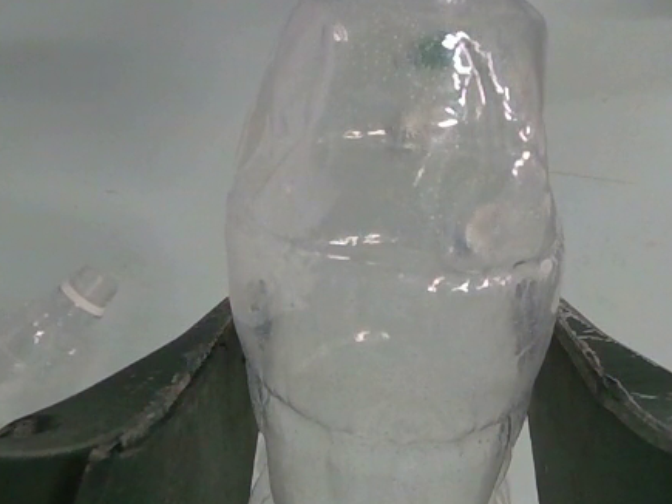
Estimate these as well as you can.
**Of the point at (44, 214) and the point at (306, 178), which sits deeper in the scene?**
The point at (44, 214)

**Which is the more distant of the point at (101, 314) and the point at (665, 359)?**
The point at (101, 314)

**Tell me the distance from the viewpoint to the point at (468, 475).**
0.095 metres

